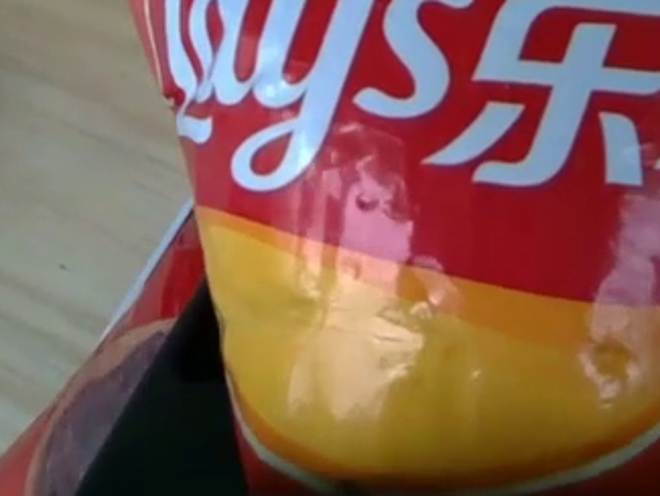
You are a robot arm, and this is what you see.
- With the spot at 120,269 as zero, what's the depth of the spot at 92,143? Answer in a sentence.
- The spot at 92,143 is farther by 4.1 cm.
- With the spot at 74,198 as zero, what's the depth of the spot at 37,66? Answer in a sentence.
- The spot at 37,66 is farther by 5.1 cm.
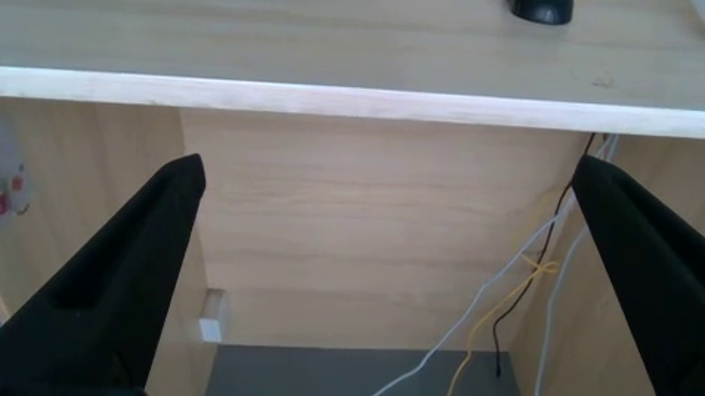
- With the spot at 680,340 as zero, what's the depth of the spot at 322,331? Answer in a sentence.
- The spot at 322,331 is farther by 112.6 cm.
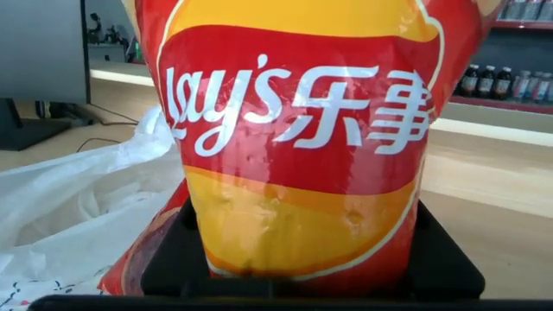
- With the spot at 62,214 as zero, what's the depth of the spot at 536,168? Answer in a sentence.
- The spot at 536,168 is farther by 6.3 cm.
